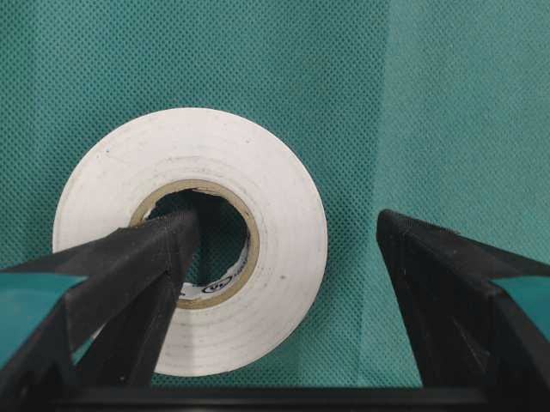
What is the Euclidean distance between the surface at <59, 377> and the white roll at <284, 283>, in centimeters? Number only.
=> 8.1
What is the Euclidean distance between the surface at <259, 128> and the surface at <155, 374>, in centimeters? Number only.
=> 8.6
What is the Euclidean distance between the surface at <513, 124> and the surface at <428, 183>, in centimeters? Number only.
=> 3.4
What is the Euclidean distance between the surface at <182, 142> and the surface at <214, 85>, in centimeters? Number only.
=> 2.6
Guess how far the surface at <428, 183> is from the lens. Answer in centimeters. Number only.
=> 18.1
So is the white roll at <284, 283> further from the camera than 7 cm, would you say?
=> yes
